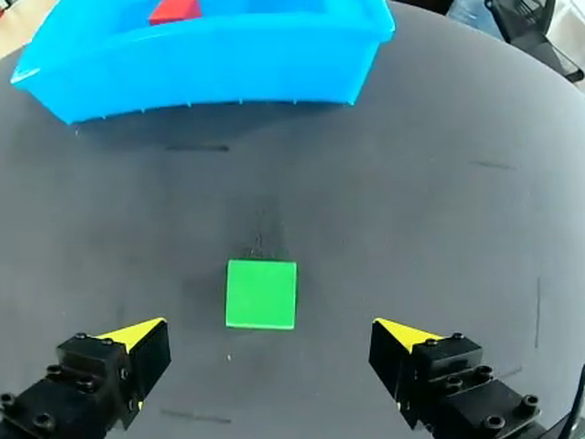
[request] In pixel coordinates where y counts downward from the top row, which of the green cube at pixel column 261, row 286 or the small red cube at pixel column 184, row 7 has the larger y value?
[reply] the green cube
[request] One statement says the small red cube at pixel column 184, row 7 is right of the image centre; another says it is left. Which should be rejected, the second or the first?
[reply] the first
